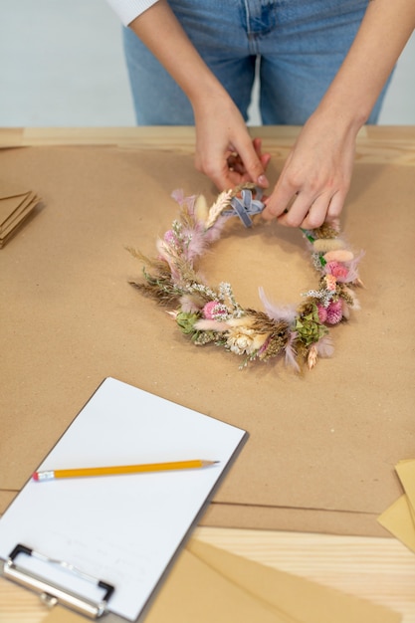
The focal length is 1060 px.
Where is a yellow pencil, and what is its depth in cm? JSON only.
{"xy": [122, 469], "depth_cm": 100.3}
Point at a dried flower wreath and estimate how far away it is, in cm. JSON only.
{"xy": [222, 304], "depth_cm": 111.8}
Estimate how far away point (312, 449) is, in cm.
102.2
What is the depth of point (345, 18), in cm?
128.2
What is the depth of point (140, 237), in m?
1.229
